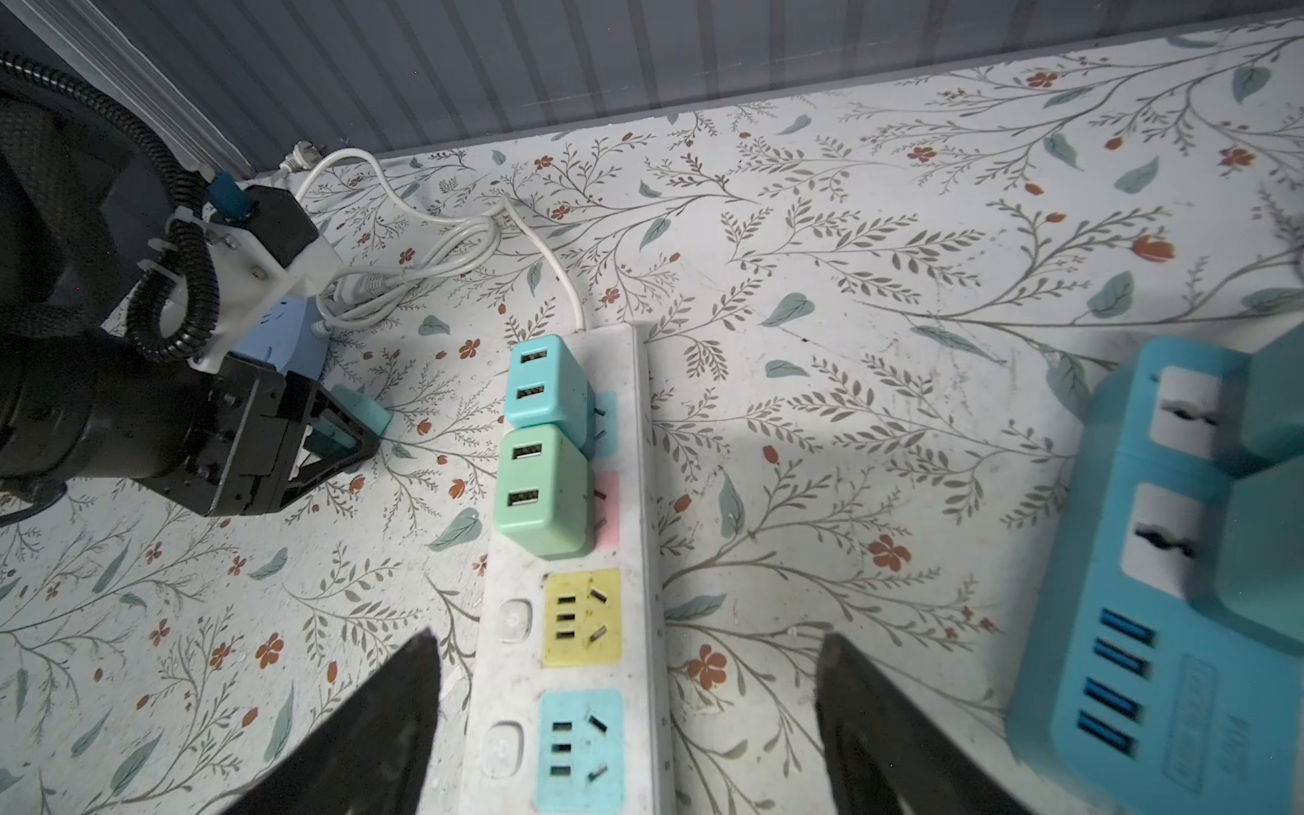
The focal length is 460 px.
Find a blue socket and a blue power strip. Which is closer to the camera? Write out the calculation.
Blue socket: at (578, 748), depth ≈ 16.7 cm
Blue power strip: at (1163, 636), depth ≈ 14.0 cm
Compare the depths: 14.0 < 16.7
Closer to the camera: blue power strip
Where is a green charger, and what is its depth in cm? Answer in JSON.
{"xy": [540, 494], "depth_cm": 16.9}
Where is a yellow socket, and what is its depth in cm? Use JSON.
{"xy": [583, 617], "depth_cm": 18.9}
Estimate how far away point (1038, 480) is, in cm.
19.5
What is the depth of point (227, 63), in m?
0.514
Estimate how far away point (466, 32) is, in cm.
42.9
